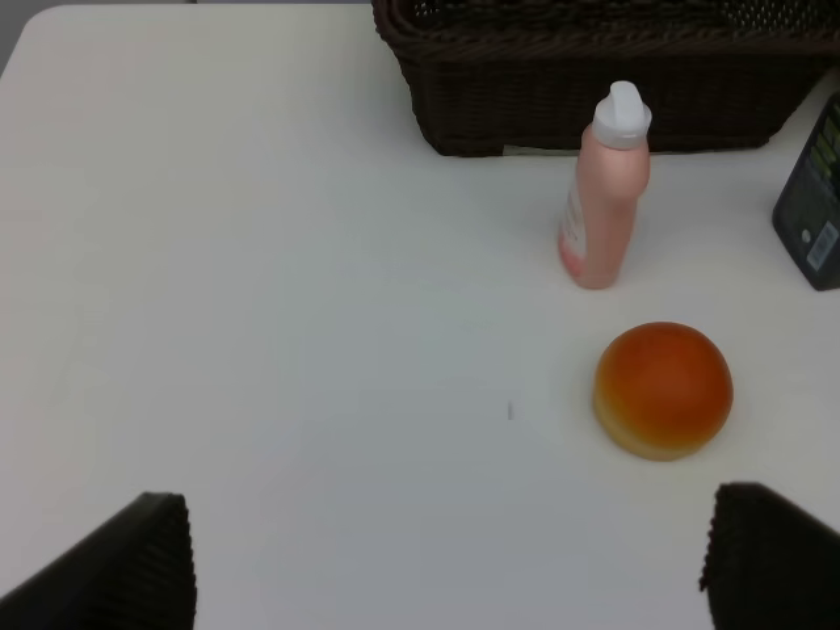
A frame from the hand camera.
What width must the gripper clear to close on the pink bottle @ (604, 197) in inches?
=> 1.5 inches
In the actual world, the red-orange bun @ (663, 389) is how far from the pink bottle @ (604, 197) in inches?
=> 4.1 inches
